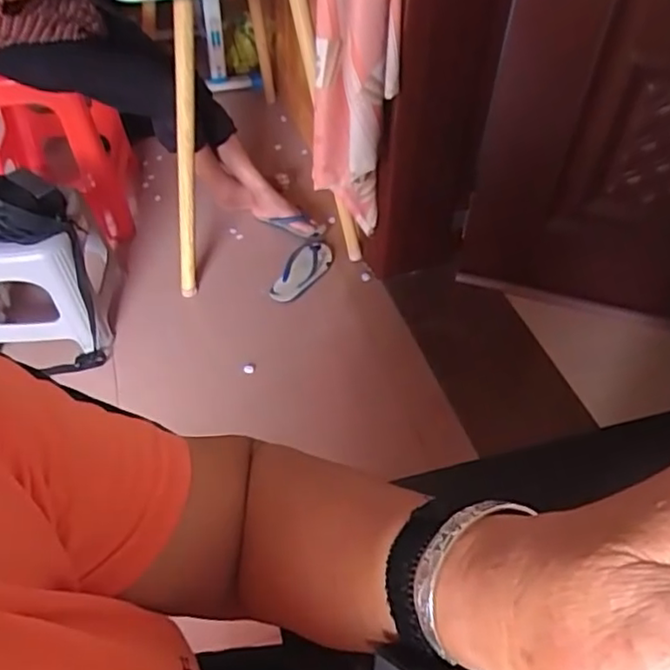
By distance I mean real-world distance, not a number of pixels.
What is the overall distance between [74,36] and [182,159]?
349mm

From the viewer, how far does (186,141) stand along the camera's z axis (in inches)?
53.48

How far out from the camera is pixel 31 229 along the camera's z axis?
4.019 ft

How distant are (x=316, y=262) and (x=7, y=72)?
84.5cm

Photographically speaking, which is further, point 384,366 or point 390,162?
point 384,366

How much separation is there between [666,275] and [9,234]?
1442mm

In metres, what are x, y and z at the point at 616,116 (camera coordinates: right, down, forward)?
(0.580, -0.450, 1.286)

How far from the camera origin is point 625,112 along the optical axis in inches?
50.24

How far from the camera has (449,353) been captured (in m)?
1.659

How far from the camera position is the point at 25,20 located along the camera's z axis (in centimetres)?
124.7

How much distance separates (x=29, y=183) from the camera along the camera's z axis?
1297 mm

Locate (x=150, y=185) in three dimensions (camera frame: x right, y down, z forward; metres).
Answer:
(-0.576, -0.468, 1.933)

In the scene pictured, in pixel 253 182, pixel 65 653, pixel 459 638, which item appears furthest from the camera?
pixel 253 182

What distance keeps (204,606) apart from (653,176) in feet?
4.439

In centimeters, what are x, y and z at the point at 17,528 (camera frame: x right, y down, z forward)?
(-10.7, 6.5, 21.1)

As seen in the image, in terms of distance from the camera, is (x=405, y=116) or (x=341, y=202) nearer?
(x=405, y=116)

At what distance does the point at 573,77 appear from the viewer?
1292 millimetres

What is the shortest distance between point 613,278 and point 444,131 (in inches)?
21.65

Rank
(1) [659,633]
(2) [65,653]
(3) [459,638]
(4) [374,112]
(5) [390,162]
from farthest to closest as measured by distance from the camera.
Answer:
1. (5) [390,162]
2. (4) [374,112]
3. (2) [65,653]
4. (3) [459,638]
5. (1) [659,633]

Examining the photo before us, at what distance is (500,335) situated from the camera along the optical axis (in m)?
1.626

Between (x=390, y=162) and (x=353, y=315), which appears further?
(x=353, y=315)

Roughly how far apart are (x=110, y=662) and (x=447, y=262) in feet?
5.035

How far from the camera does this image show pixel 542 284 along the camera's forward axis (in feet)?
5.339
